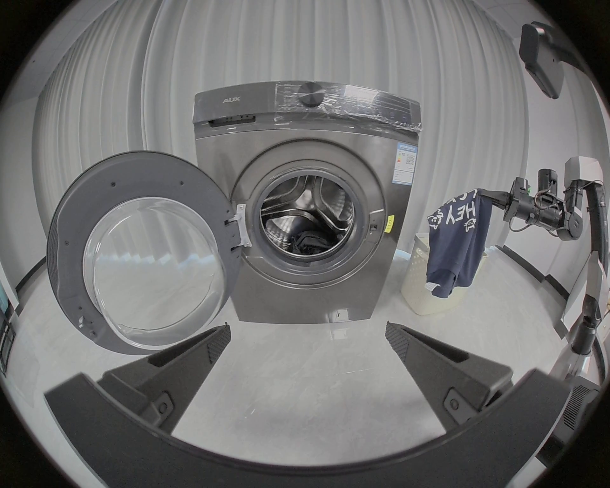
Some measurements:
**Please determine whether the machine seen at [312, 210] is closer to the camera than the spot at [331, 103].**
no

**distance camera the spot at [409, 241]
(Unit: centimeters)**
114.1

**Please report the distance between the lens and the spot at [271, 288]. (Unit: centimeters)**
56.2

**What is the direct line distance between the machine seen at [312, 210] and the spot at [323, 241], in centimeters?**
18.0

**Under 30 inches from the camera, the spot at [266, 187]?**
yes

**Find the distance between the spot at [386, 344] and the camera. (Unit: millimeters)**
579

